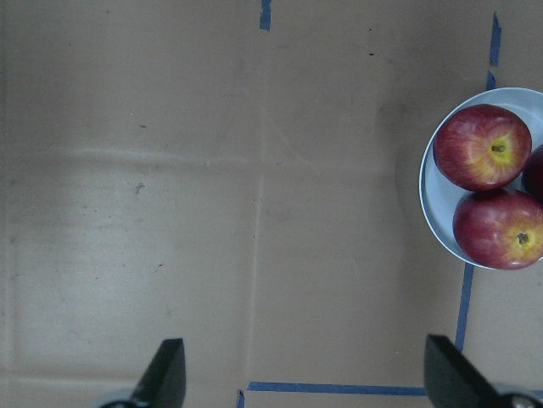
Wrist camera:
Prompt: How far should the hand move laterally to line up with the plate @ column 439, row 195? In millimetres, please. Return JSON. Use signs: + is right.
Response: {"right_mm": 158}

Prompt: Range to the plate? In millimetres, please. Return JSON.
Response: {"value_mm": 407}

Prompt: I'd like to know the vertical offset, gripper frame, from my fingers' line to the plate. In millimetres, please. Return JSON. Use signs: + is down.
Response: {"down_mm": -42}

